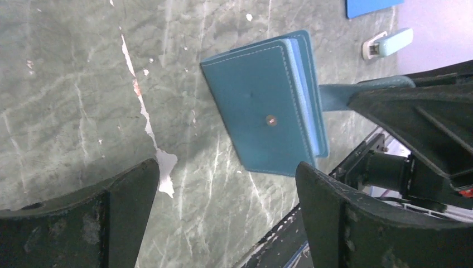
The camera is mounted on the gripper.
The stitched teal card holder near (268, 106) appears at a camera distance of 171 millimetres.
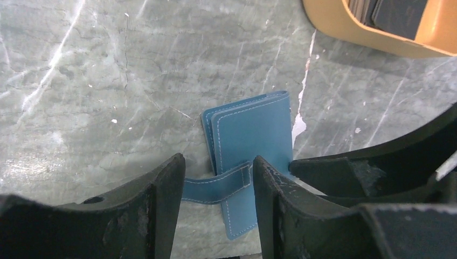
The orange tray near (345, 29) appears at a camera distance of 178 millimetres.
